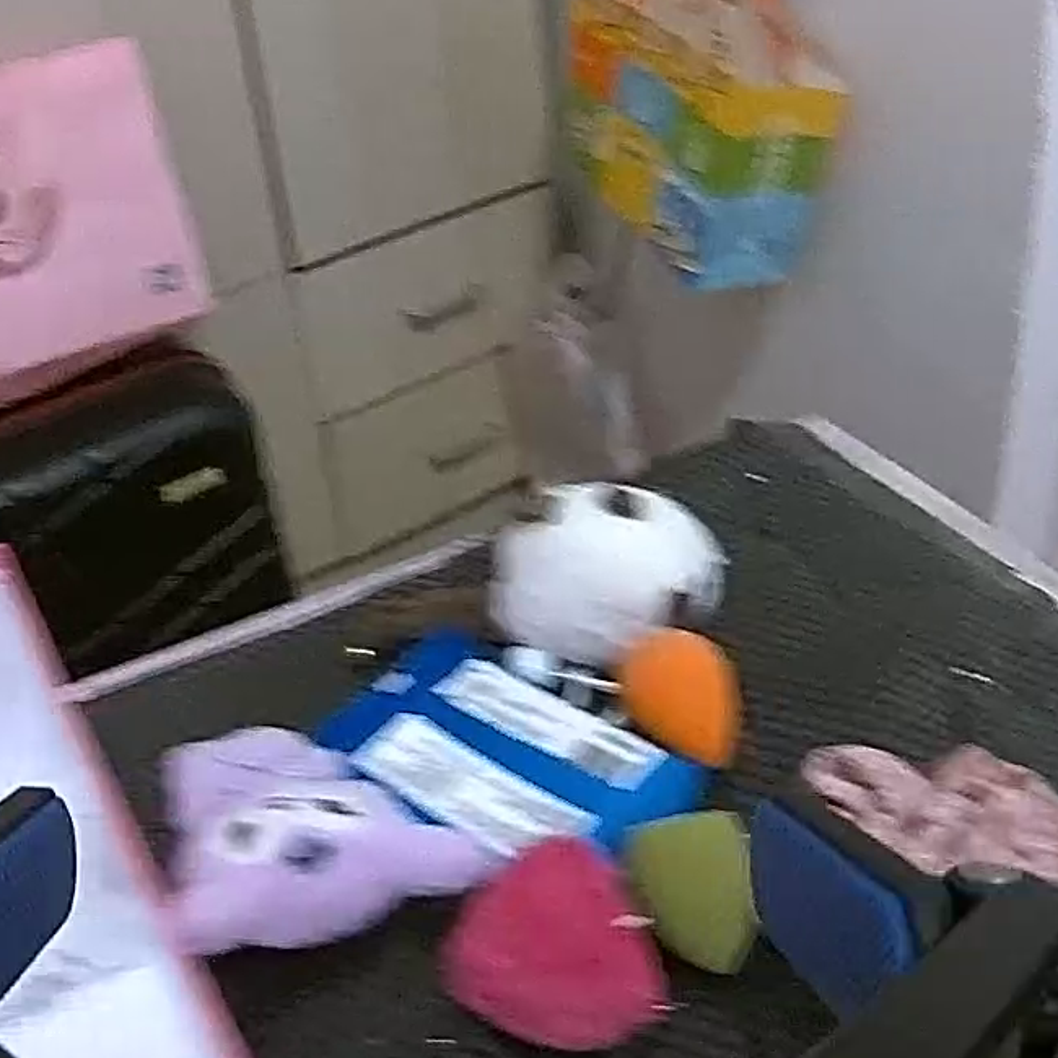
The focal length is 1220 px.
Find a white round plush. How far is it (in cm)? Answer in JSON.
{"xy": [607, 563], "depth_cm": 45.5}
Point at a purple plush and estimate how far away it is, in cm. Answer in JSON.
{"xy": [290, 856], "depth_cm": 37.9}
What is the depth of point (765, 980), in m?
0.355
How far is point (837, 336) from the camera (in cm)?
106.3
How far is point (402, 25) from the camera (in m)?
1.199
